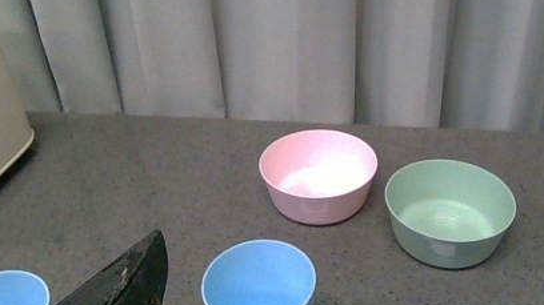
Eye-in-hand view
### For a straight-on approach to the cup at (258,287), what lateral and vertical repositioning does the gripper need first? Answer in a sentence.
Move 6.5cm to the left and 24.0cm down.

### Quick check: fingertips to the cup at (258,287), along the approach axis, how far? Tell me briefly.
Around 21.3cm to go.

